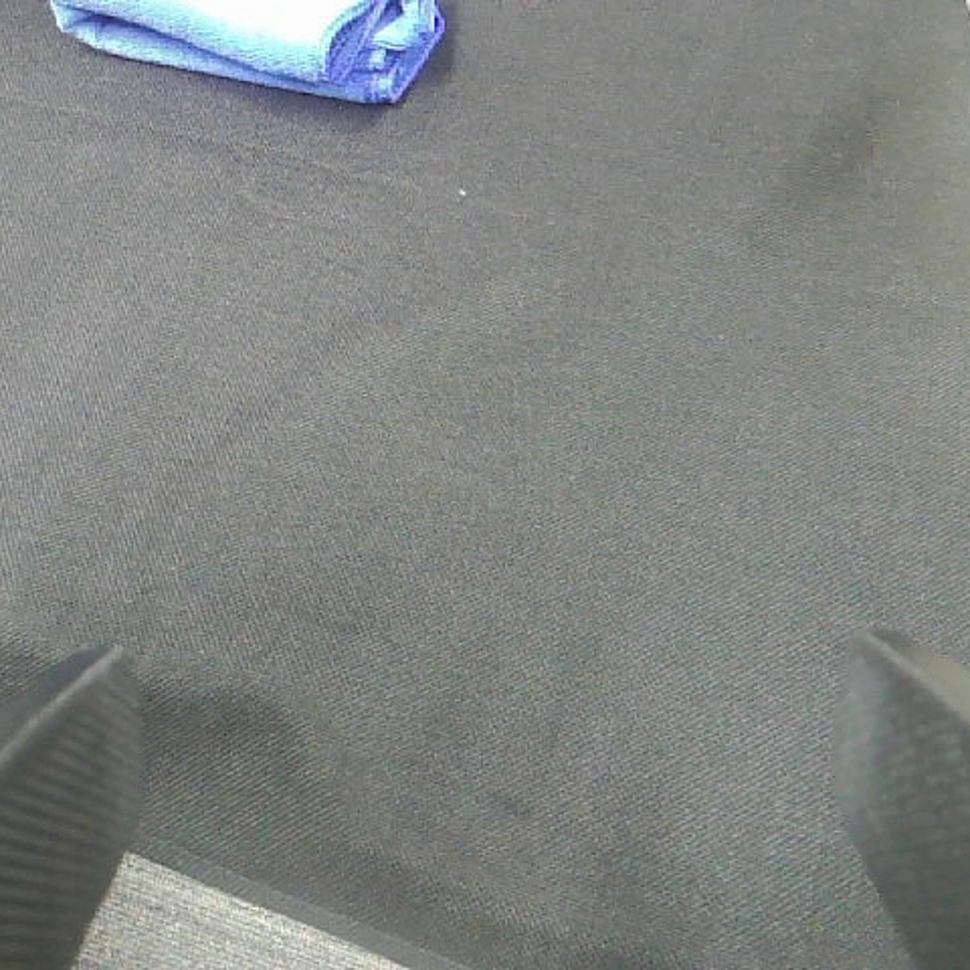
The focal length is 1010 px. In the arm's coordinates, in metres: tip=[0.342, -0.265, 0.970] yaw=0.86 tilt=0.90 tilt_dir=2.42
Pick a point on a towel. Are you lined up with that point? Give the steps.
Towel: at (253, 33)
Spot straight below the gripper: (451, 921)
Offset right in the image ≈ -0.092 m
Offset up in the image ≈ 0.361 m
Image right, in the arm's axes = (cos(yaw), sin(yaw)) = (cos(0.86), sin(0.86)) = (0.652, 0.758)
Image up, in the arm's axes = (-sin(yaw), cos(yaw)) = (-0.758, 0.652)
Move = offset right * image right + offset up * image up = -0.092 * (0.652, 0.758) + 0.361 * (-0.758, 0.652) = (-0.334, 0.166) m
Target = tip + move = (0.342, -0.265) + (-0.334, 0.166) = (0.008, -0.099) m
Distance to move = sqrt((-0.334)^2 + 0.166^2) = 0.373 m
Lined up (within 0.02 m)? 0.373 >= 0.02, so no
